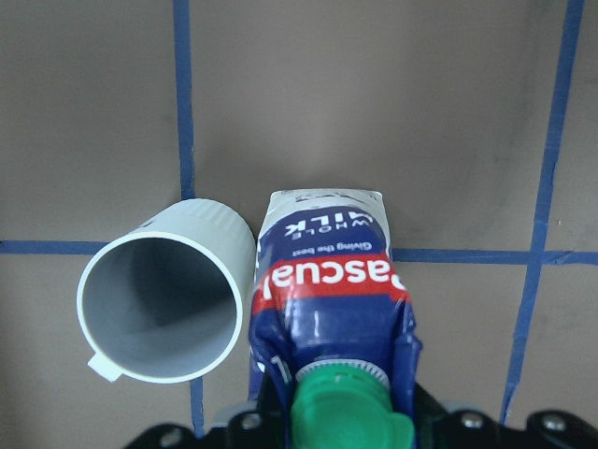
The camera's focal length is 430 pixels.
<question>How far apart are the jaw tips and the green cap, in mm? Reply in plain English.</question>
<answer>Around 36 mm to the green cap.</answer>
